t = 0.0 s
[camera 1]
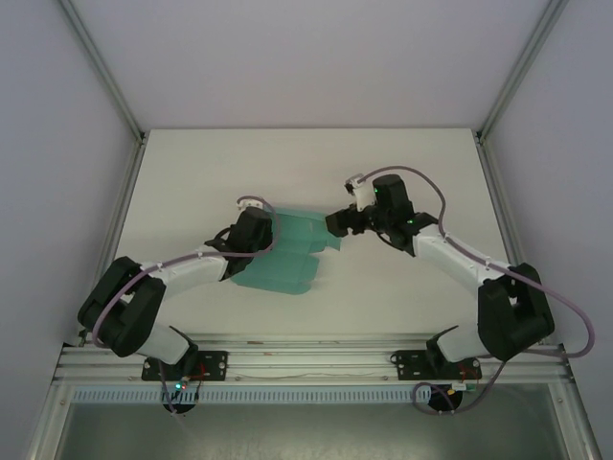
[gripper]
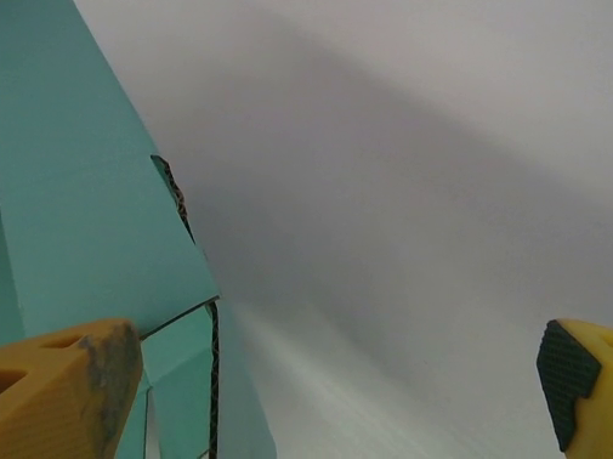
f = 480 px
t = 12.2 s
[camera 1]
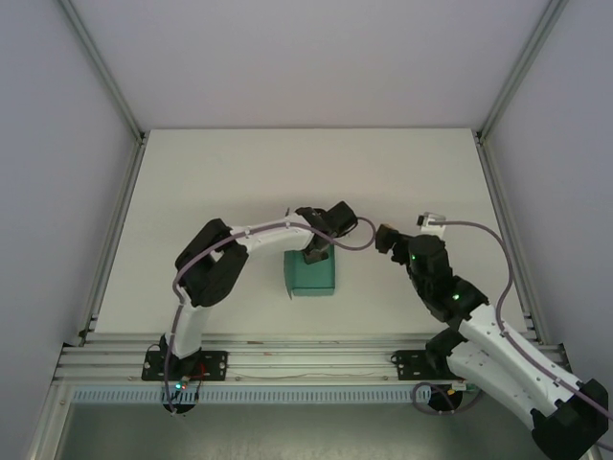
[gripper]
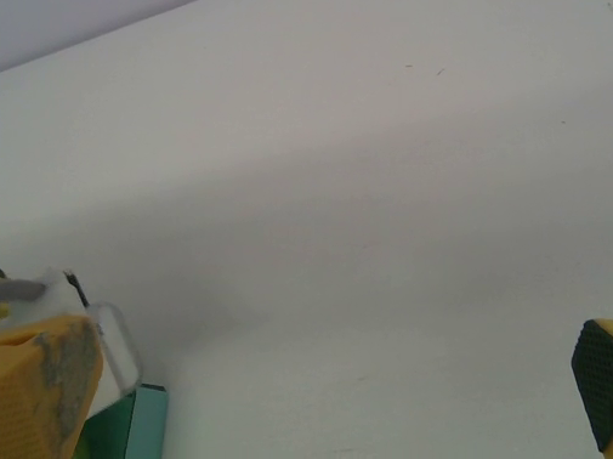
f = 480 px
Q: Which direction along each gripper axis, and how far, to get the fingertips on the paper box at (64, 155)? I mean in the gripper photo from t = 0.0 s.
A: Left: 3.3 inches, up: 0.5 inches, forward: 2.4 inches.
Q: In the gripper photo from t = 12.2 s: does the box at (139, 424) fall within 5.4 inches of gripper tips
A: No.
